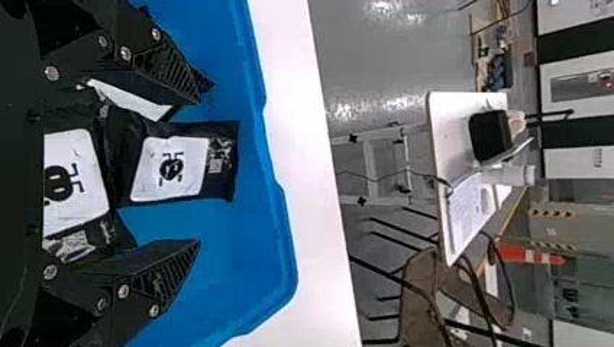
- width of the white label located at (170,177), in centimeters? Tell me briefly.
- For the white label located at (170,177), the width is 6.1cm.
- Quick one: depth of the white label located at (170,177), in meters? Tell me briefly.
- The distance between the lens and the white label located at (170,177) is 0.270m.
